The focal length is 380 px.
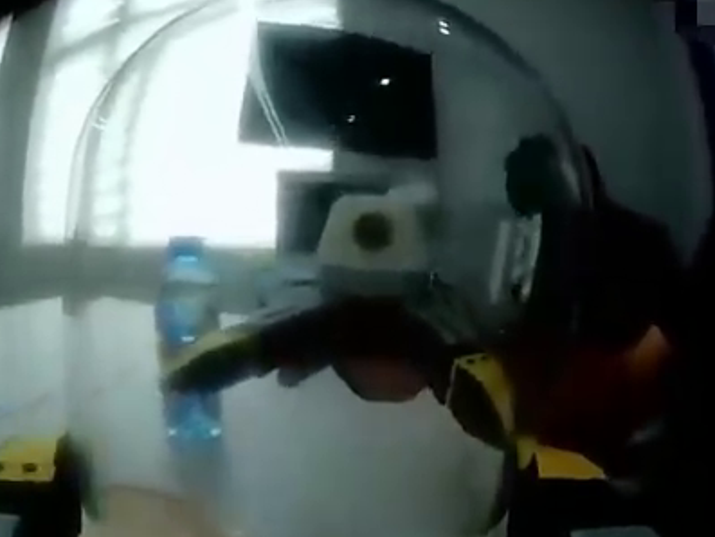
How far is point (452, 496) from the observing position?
0.292m

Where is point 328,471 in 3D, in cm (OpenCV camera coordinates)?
(-2.2, 19.4, 33.1)

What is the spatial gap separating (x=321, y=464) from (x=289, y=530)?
0.099 metres

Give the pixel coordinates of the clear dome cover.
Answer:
(323, 204)

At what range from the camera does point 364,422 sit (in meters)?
0.435

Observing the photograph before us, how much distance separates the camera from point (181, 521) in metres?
0.214

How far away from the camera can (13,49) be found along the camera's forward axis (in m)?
1.466

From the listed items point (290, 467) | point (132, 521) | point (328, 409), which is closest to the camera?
point (132, 521)

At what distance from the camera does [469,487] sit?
0.305 meters

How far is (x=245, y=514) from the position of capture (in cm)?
25.8

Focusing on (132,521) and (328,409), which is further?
(328,409)

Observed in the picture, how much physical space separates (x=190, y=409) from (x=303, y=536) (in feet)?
0.609

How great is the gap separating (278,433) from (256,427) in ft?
0.092

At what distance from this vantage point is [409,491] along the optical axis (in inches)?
11.94

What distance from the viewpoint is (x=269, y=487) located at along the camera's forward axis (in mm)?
297

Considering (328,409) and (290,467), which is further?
(328,409)

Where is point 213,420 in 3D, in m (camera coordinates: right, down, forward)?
(-0.151, 0.164, 0.368)

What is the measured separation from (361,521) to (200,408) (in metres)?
0.201
